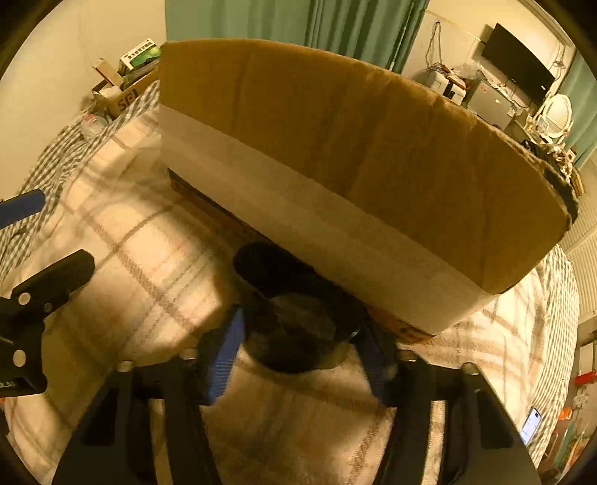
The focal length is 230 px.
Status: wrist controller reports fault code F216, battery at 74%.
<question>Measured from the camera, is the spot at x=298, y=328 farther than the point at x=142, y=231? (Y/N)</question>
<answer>N</answer>
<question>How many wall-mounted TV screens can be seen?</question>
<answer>There is one TV screen on the wall.</answer>
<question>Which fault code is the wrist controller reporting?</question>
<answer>F216</answer>
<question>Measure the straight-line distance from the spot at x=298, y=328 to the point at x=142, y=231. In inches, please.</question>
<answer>4.3 in</answer>
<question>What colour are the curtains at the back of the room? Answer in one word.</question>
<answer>Green</answer>
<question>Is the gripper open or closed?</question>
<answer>Open, fingers apart</answer>
